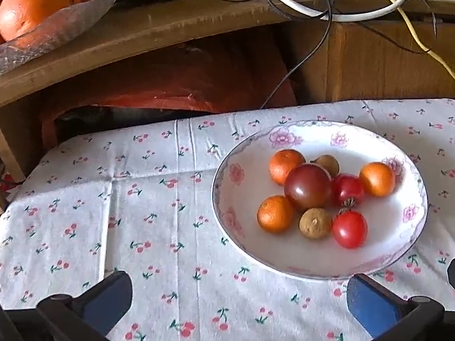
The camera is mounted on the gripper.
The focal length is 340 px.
- the dark tomato depth estimate: 0.269 m.
- breadth of the dark tomato: 0.041 m.
- distance the white floral plate at pixel (388,241) to the curved wooden desk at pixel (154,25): 0.284 m.
- measured depth of the cherry-print cloth: 0.303 m.
- the white floral plate depth estimate: 0.252 m.
